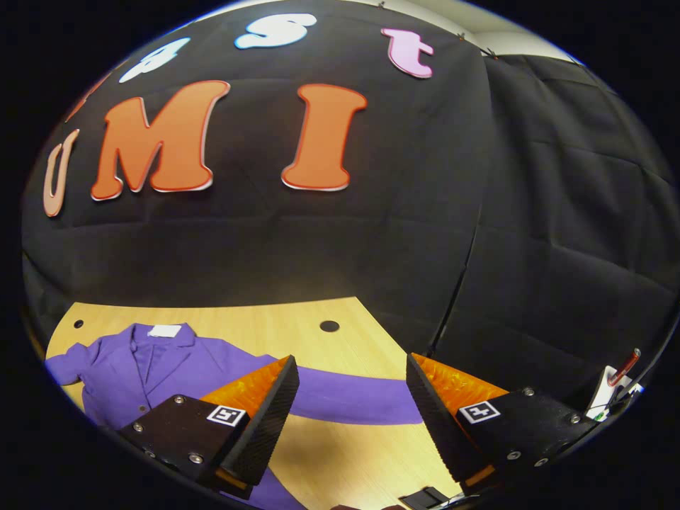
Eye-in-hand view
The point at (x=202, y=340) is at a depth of 43.3 centimeters.
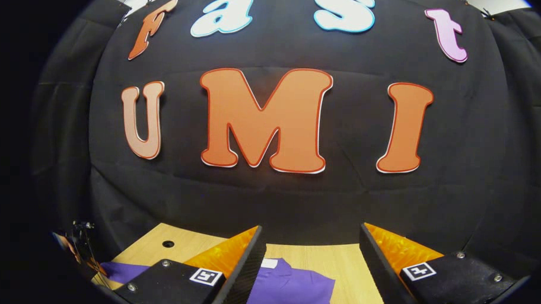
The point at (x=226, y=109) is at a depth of 46.7 centimeters.
